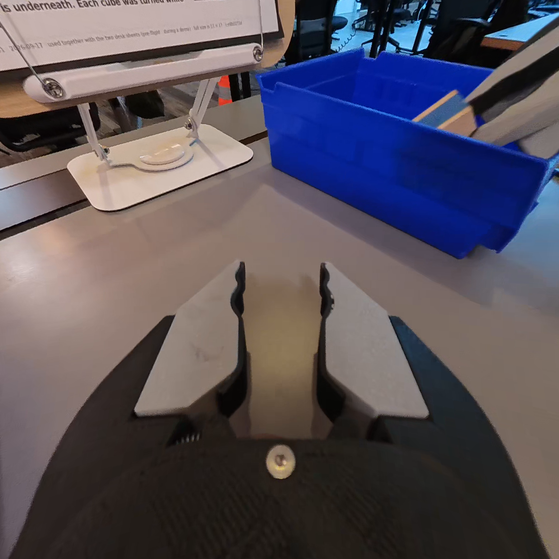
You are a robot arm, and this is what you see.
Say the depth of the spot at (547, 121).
about 0.173 metres
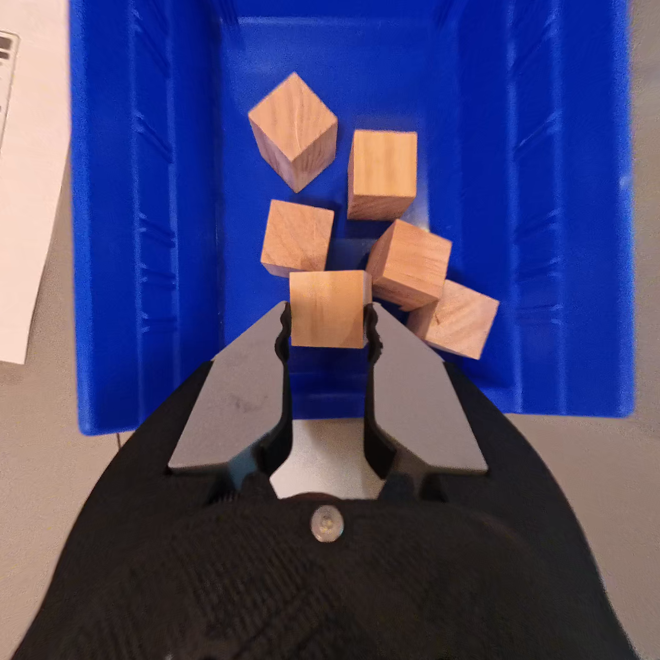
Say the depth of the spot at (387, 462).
about 0.072 metres
